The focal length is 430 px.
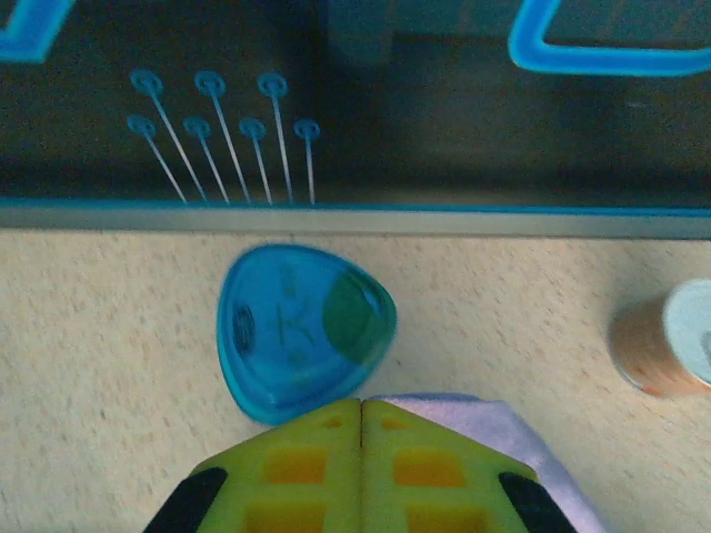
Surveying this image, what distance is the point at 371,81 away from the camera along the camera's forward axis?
0.255m

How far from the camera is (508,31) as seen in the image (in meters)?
0.224

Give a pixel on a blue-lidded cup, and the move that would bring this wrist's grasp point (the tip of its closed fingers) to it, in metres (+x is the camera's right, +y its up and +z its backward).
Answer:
(303, 330), offset (-0.029, 0.000, -0.138)

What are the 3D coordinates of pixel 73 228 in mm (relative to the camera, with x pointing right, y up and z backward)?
(-233, 31, -354)

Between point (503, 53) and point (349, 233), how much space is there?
176 millimetres

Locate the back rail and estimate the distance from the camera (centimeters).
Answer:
(356, 218), 37.3 centimeters

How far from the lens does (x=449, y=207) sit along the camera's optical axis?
37.9 cm

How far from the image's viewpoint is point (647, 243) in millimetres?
370

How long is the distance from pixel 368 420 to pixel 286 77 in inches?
8.87

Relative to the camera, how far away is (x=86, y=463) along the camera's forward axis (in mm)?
290

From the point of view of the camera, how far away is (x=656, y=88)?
26.1 centimetres

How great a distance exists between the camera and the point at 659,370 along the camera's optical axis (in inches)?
11.56

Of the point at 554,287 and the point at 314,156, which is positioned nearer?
the point at 314,156

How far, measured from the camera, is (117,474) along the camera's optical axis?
0.946ft

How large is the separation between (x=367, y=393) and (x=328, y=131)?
0.188 m

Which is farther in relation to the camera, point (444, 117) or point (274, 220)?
point (274, 220)

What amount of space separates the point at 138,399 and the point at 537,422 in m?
0.288

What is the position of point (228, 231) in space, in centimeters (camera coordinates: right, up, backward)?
(-10.5, 2.8, -35.7)

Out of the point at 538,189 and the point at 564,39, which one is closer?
the point at 564,39
